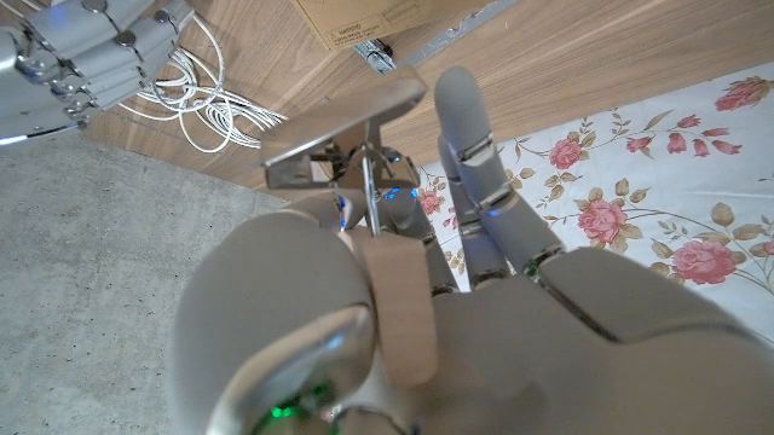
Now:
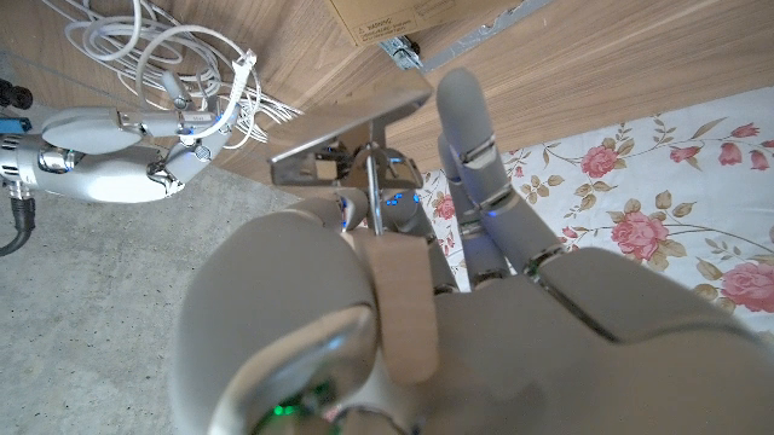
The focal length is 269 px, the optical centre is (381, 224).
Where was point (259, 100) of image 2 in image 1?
[237, 104]
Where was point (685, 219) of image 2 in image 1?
[640, 204]
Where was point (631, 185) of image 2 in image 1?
[594, 175]
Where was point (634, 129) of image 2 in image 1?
[595, 123]
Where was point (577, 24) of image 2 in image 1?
[535, 27]
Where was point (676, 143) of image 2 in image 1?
[631, 134]
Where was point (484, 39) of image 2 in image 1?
[452, 41]
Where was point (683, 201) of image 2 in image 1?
[639, 187]
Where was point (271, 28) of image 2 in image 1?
[247, 31]
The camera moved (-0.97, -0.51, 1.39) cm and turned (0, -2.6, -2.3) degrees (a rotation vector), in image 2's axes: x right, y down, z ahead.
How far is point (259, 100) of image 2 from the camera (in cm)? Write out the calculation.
Match in image 1: (237, 104)
Lens distortion: small, but non-square pixels can throw off triangulation
Estimated depth ≈ 47.2 cm
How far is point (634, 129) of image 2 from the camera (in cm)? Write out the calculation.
Match in image 1: (595, 123)
Lens distortion: small, but non-square pixels can throw off triangulation
Estimated depth ≈ 40.4 cm
